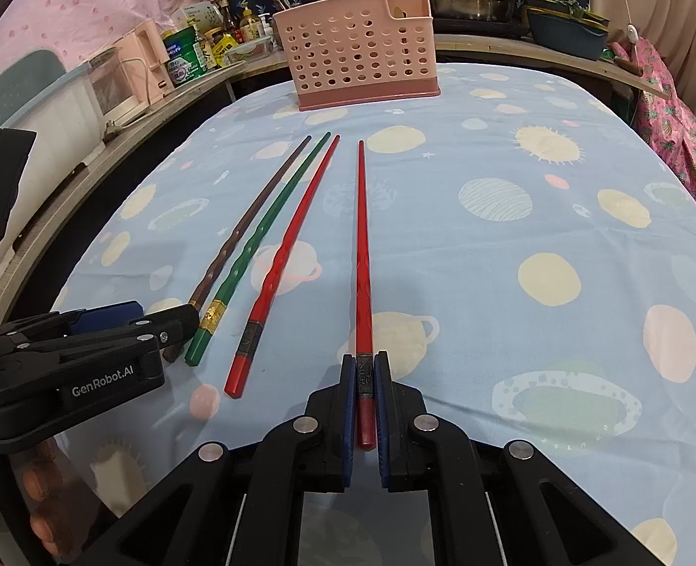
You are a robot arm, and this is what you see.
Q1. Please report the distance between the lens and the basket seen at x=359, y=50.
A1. 28.3 centimeters

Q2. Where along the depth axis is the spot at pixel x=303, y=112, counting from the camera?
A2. 35.1 centimeters

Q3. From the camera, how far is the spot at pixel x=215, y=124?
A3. 42.7 centimeters

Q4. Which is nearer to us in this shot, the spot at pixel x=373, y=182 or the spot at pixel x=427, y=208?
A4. the spot at pixel x=427, y=208

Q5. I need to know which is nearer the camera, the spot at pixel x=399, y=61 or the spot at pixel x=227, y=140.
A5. the spot at pixel x=399, y=61

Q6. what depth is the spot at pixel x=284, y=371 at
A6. 13.4 centimeters

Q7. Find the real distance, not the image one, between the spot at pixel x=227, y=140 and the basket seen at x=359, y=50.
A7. 20.0 centimeters

